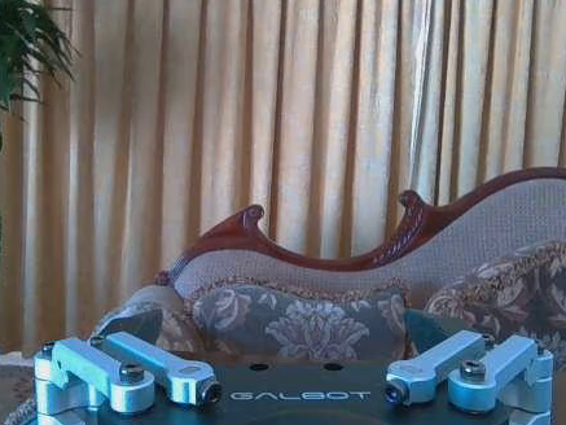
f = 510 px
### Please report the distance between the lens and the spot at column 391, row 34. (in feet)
Depth: 7.5 ft.

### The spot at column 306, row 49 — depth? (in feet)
The camera is 7.5 ft from the spot at column 306, row 49.

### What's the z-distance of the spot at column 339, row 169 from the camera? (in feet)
I'd say 7.7 ft.

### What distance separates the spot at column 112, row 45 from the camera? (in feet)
Roughly 7.4 ft.

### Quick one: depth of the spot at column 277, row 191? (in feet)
The spot at column 277, row 191 sits about 7.8 ft away.

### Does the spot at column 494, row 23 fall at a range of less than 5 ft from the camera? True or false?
false

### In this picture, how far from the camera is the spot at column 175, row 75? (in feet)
Roughly 7.5 ft.

